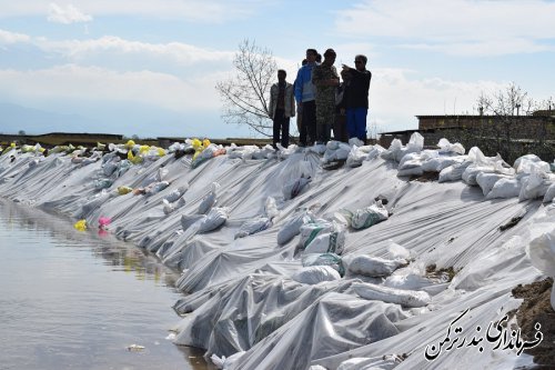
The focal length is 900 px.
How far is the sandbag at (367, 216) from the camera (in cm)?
914.1
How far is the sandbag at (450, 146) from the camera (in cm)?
1075.8
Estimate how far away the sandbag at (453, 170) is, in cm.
936.7
